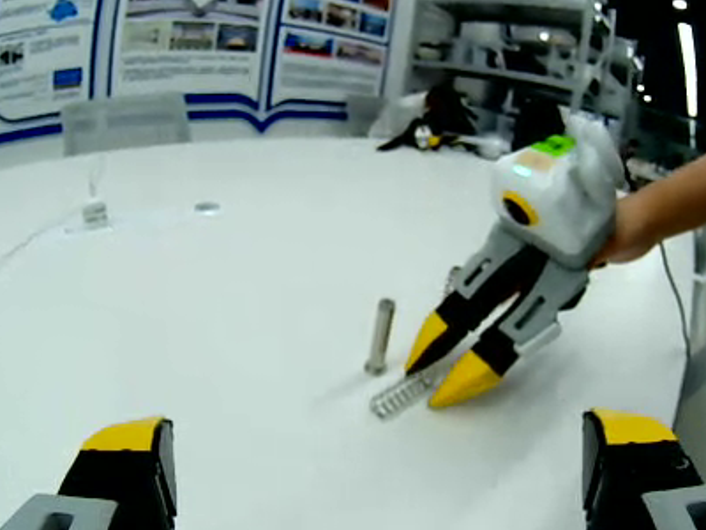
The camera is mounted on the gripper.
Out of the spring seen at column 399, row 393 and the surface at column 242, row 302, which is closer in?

The spring seen at column 399, row 393

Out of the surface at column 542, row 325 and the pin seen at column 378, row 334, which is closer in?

The surface at column 542, row 325

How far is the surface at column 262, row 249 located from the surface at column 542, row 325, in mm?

316 mm

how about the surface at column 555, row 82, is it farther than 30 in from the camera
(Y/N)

Y

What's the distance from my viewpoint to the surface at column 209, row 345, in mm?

270 mm

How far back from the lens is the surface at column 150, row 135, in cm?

98 cm

